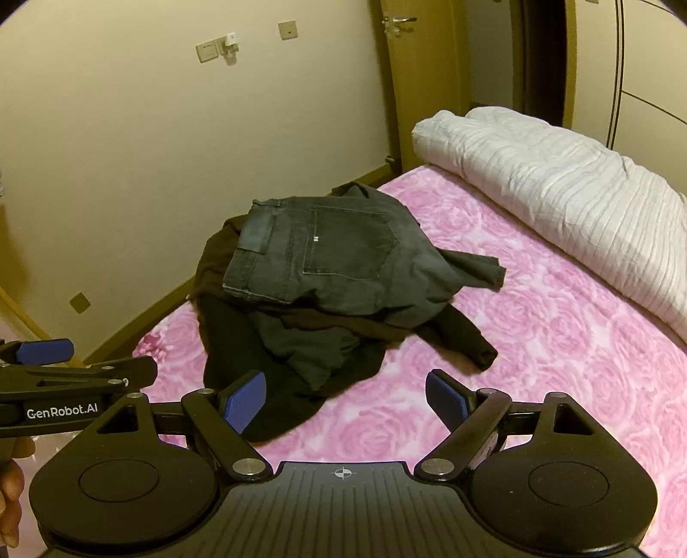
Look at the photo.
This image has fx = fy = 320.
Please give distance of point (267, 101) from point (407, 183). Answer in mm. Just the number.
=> 926
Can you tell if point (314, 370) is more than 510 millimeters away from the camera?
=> No
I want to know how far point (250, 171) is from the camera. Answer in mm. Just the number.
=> 1455
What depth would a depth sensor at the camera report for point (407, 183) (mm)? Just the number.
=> 826
